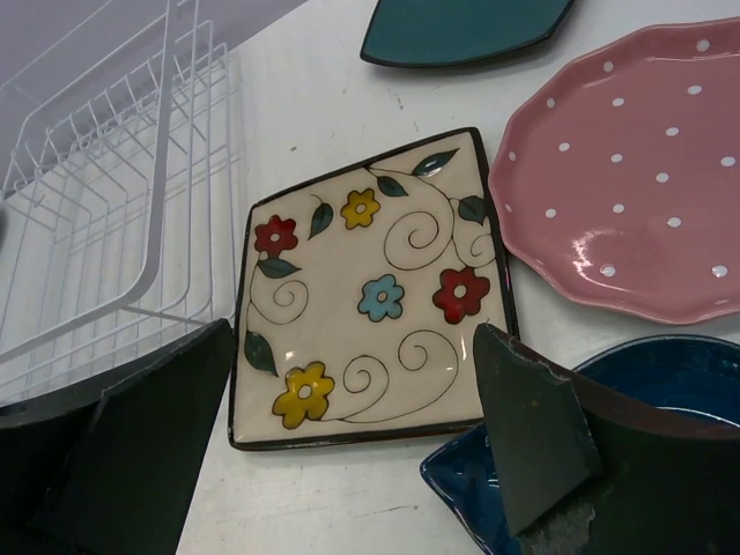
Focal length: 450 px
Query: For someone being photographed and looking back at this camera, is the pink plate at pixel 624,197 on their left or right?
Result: Left.
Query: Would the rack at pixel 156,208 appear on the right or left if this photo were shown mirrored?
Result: Right.
